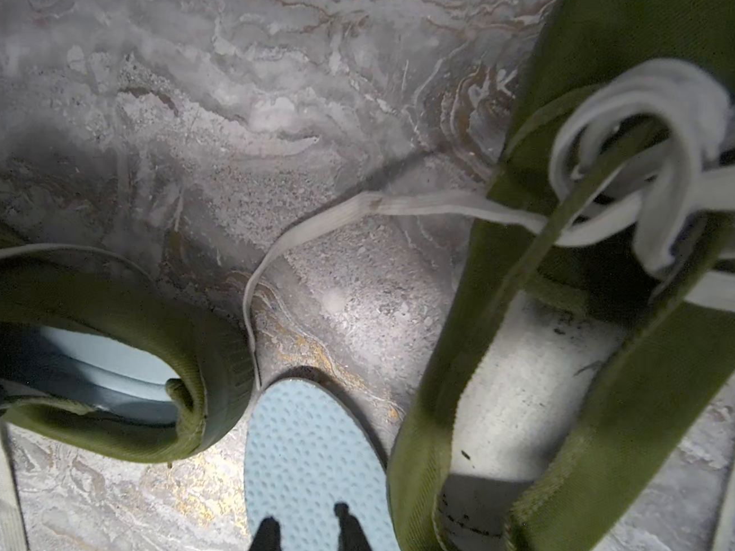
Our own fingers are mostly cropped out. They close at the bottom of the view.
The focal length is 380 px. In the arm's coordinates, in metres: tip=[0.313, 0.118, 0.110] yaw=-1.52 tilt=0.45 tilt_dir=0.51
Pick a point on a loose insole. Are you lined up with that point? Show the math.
Loose insole: at (308, 450)
Spot straight below the gripper: (354, 422)
Error right in the image: about -0.024 m
Error up in the image: about -0.017 m
Image right, in the arm's axes = (cos(yaw), sin(yaw)) = (cos(-1.52), sin(-1.52)) = (0.051, -0.999)
Image up, in the arm's axes = (-sin(yaw), cos(yaw)) = (0.999, 0.051)
Move = error right * image right + error up * image up = -0.024 * (0.051, -0.999) + (-0.017) * (0.999, 0.051) = (-0.018, 0.023) m
New position = tip + move = (0.313, 0.118) + (-0.018, 0.023) = (0.295, 0.141) m
Length of the move = sqrt((-0.018)^2 + 0.023^2) = 0.029 m
Lined up (within 0.02 m)? 0.029 >= 0.02, so no
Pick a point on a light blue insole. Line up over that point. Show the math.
Light blue insole: at (115, 367)
Spot straight below the gripper: (354, 422)
Error right in the image: about -0.120 m
Error up in the image: about 0.023 m
Image right, in the arm's axes = (cos(yaw), sin(yaw)) = (cos(-1.52), sin(-1.52)) = (0.051, -0.999)
Image up, in the arm's axes = (-sin(yaw), cos(yaw)) = (0.999, 0.051)
Move = error right * image right + error up * image up = -0.120 * (0.051, -0.999) + 0.023 * (0.999, 0.051) = (0.017, 0.121) m
New position = tip + move = (0.313, 0.118) + (0.017, 0.121) = (0.330, 0.239) m
Length of the move = sqrt(0.017^2 + 0.121^2) = 0.122 m
Lined up to begin with (within 0.02 m)? 0.122 >= 0.02, so no
